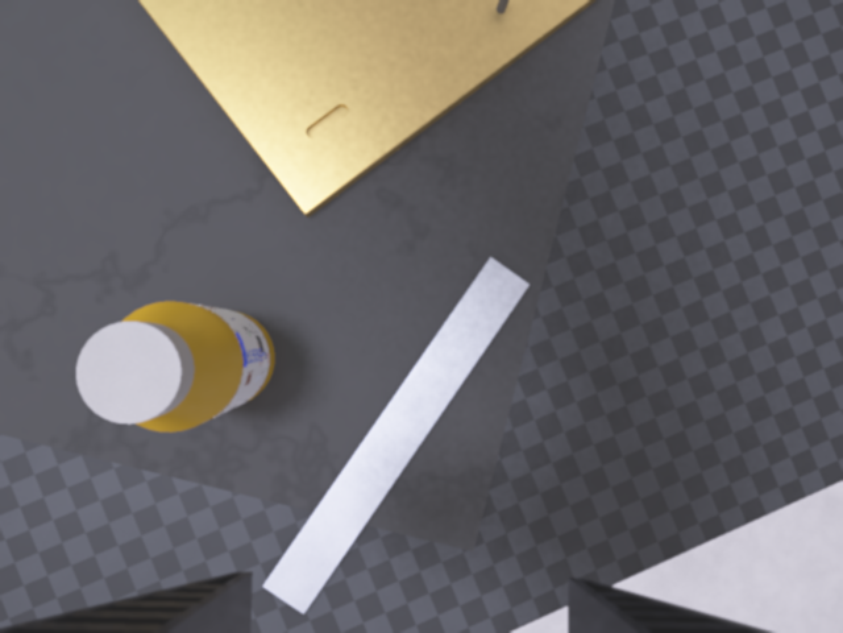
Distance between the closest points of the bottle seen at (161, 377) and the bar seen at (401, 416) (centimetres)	5
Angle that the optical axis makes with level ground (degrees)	86
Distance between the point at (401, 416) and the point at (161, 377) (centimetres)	14
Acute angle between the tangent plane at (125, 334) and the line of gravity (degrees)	90
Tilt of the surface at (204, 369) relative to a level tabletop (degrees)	67
